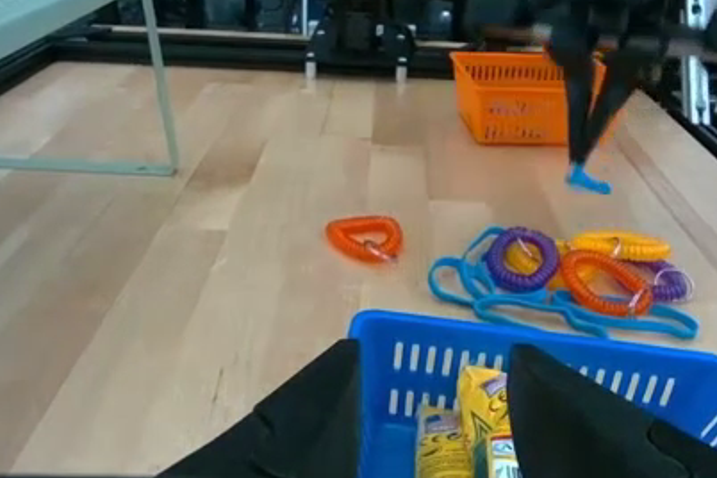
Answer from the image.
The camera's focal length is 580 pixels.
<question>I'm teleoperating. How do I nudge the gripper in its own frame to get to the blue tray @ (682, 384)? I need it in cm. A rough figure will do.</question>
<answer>right 12, down 8, forward 12</answer>
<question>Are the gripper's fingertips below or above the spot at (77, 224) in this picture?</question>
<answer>Below.</answer>
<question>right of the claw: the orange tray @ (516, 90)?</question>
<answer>Yes.</answer>
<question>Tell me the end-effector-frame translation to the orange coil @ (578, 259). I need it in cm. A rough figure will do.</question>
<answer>right 12, down 6, forward 25</answer>
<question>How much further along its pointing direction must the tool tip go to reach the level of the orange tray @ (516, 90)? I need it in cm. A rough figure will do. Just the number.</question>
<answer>43</answer>
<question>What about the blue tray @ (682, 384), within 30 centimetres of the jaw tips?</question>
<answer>Yes.</answer>
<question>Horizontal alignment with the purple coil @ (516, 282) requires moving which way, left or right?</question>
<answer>right</answer>
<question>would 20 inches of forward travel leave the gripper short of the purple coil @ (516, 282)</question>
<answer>No.</answer>
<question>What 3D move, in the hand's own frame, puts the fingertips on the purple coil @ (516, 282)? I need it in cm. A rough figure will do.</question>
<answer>right 7, down 7, forward 23</answer>
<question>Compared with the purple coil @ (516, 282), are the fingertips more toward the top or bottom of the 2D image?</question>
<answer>Bottom.</answer>
